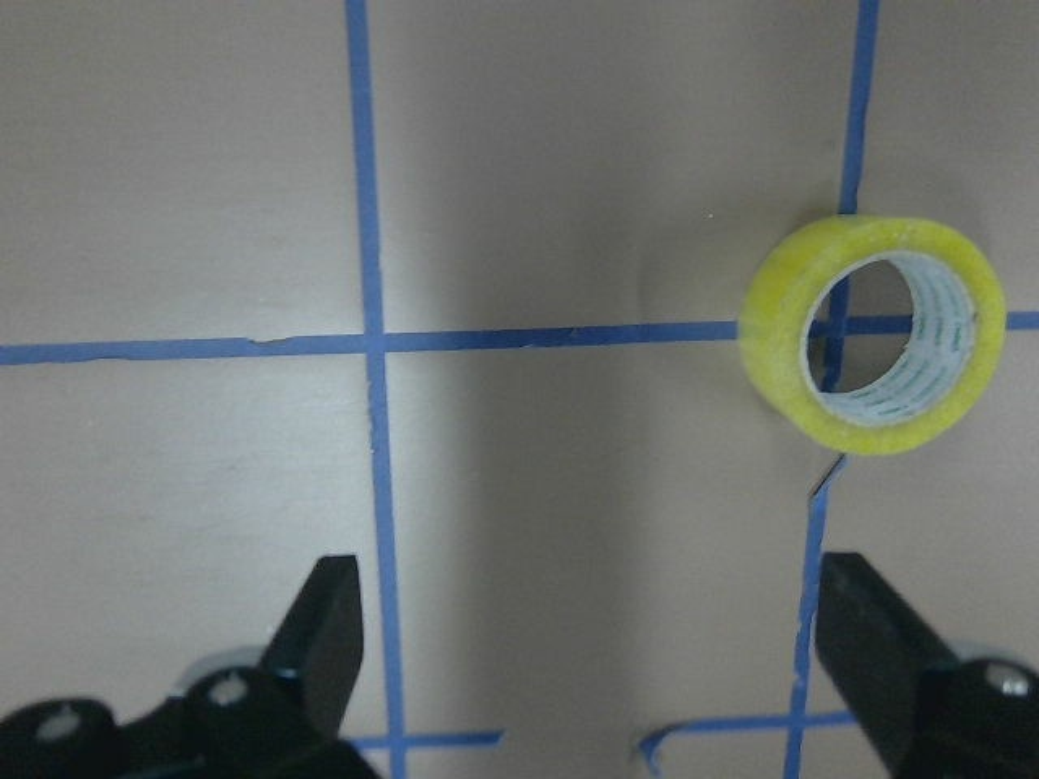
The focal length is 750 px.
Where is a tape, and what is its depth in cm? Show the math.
Pixel: (939, 377)
Edges: (864, 453), (878, 217)
Span in pixels = sqrt((878 - 864)^2 + (453 - 217)^2) = 236 px
Real span ≈ 11.2 cm
Distance = focal length * real span / span in pixels = 750 * 11.2 / 236 = 35.6 cm
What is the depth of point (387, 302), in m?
0.379
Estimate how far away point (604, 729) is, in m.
0.423
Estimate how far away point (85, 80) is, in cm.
35.4
